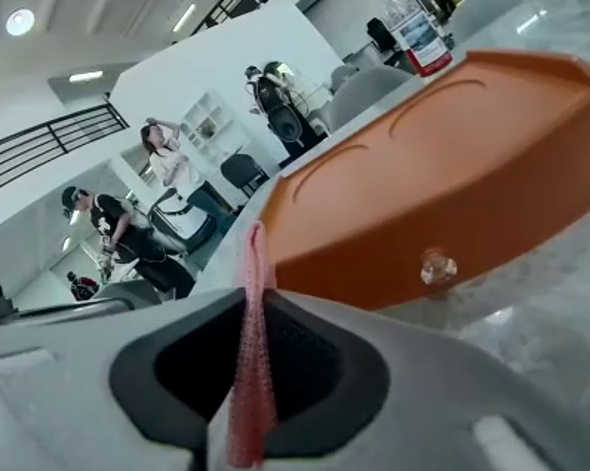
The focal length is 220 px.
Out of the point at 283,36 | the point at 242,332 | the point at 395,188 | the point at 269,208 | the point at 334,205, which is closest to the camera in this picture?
the point at 242,332

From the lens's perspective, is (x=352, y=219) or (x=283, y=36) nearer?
(x=352, y=219)

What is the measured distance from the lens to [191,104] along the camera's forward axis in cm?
307.3

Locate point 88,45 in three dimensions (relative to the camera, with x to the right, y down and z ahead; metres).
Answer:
(-4.763, -4.181, 2.587)

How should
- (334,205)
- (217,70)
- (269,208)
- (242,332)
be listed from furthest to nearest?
(217,70) → (269,208) → (334,205) → (242,332)

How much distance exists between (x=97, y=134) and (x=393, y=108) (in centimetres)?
517.3

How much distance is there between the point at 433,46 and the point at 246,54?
3.477m

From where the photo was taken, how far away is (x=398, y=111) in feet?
0.603

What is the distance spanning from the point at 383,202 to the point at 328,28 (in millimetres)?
5231

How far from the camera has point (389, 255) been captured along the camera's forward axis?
0.410ft

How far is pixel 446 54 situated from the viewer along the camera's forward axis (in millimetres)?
241

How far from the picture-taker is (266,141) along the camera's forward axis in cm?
338.4

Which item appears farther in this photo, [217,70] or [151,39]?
[151,39]

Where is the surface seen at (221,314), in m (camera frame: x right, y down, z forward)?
(-0.029, 0.033, 0.089)

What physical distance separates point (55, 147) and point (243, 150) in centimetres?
346.5

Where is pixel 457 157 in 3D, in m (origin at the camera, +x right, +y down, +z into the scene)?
(0.088, -0.036, 0.104)

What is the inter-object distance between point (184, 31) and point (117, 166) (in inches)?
143.50

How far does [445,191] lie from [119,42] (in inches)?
281.39

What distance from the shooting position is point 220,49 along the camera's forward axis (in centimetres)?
253.6

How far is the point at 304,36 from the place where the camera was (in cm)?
236.6

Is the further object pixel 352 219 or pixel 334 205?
pixel 334 205

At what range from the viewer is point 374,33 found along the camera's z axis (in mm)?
3279

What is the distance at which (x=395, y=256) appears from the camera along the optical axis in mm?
124
